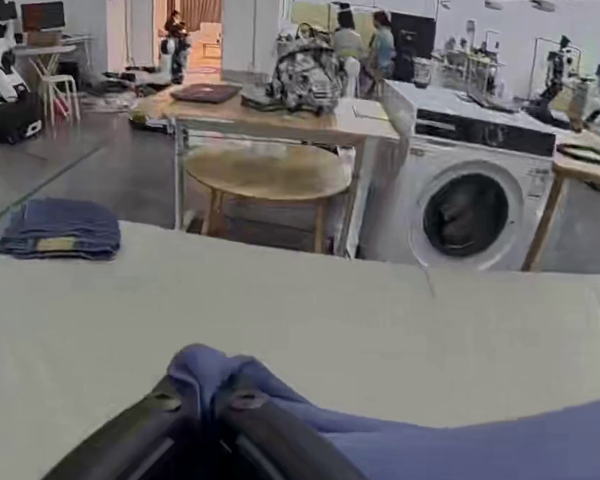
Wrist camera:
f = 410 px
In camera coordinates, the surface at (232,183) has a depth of 1.60 m.
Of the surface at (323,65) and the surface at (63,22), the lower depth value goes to the surface at (323,65).
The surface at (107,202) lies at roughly 2.24 m from the camera.
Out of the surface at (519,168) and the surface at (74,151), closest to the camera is the surface at (519,168).
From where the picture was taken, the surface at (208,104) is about 1.47 m away.
